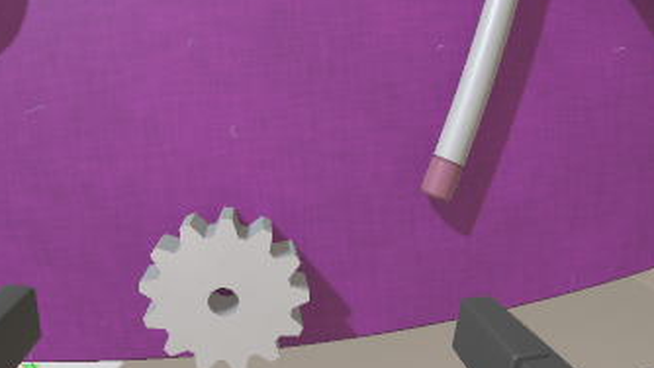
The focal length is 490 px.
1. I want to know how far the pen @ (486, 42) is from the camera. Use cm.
14.4
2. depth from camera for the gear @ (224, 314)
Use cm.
14.3
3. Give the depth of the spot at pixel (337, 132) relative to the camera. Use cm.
15.2
